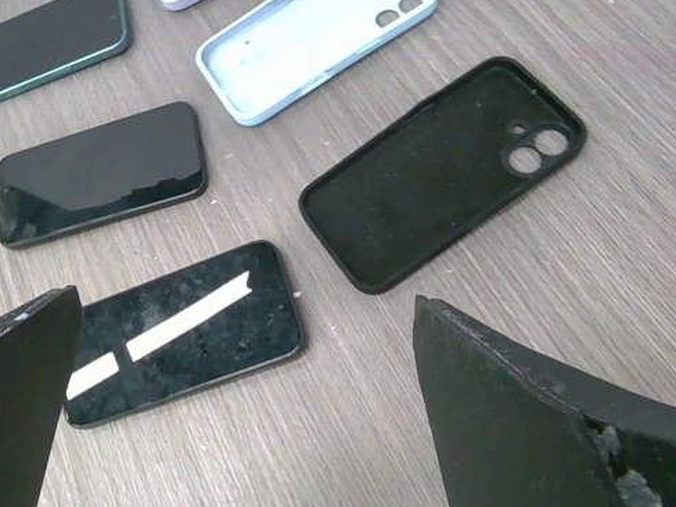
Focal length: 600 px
Measured at the fingertips, my distance to the black case at [441, 171] is 22 cm.
